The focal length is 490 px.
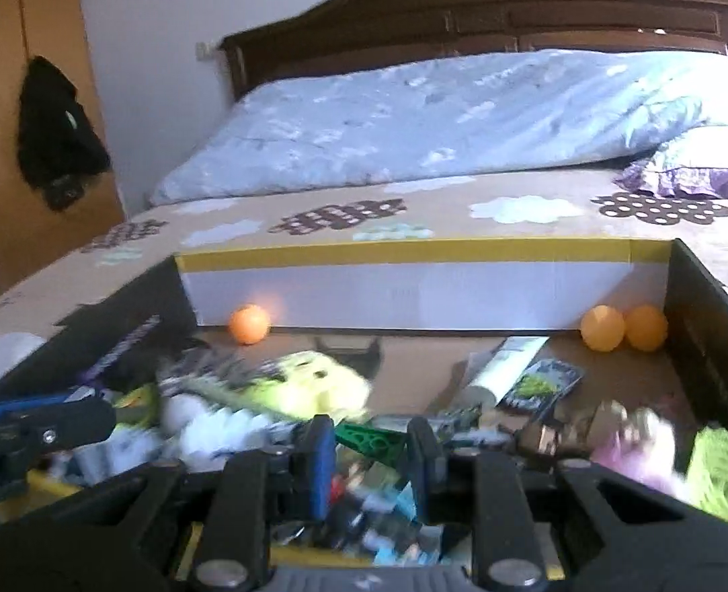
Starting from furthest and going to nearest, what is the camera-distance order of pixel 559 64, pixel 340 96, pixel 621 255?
pixel 340 96
pixel 559 64
pixel 621 255

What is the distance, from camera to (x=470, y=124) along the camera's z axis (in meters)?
1.18

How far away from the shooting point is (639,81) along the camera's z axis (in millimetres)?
962

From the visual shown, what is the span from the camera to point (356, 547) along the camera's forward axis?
16.6 centimetres

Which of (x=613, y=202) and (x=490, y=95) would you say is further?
(x=490, y=95)

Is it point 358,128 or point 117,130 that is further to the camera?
point 117,130

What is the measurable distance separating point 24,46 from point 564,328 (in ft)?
8.55

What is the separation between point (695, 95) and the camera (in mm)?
869

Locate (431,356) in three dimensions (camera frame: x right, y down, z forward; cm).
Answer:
(5.9, 5.3, 43.8)

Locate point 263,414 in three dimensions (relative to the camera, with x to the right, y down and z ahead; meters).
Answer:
(-0.058, 0.067, 0.278)

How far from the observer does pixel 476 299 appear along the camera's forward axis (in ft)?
1.47

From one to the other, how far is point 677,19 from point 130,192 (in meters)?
2.69

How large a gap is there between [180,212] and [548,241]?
108.9 cm

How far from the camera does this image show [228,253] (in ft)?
1.65

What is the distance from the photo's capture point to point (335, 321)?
0.50m

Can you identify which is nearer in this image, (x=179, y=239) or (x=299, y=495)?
(x=299, y=495)

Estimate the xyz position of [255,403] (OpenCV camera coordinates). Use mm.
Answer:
(-64, 63, 287)

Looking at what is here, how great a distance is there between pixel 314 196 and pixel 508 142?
0.47m

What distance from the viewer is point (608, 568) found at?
0.171 feet

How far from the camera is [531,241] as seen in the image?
415mm

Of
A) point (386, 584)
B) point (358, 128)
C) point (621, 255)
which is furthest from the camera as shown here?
point (358, 128)

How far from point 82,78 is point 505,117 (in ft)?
7.33

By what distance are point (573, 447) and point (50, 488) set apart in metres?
0.24
